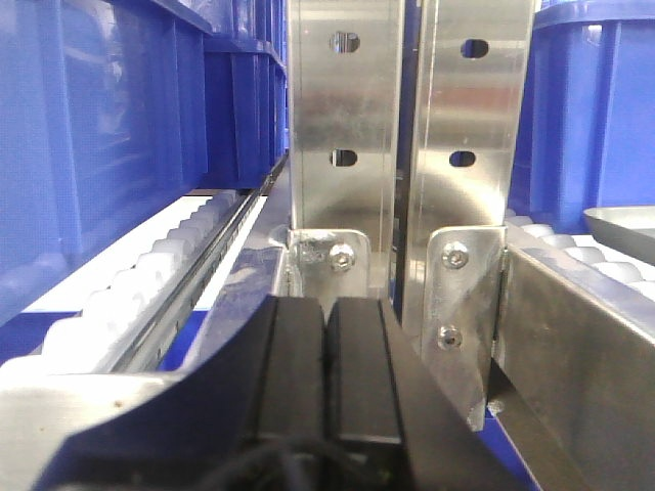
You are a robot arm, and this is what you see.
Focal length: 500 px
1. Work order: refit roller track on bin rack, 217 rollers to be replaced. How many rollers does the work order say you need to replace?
217 rollers
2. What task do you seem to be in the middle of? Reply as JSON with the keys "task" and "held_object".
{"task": "unclear; the gripper is facing a rack that holds bins", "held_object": null}
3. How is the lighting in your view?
It is bright enough to see clearly, with some glare on the shiny metal and plastic.
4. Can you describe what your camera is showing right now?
Dark gripper fingers point toward two bolted metal uprights with oval holes, with blue plastic bins and rows of white rollers on either side.
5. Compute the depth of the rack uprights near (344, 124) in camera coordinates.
approximately 21.9 cm
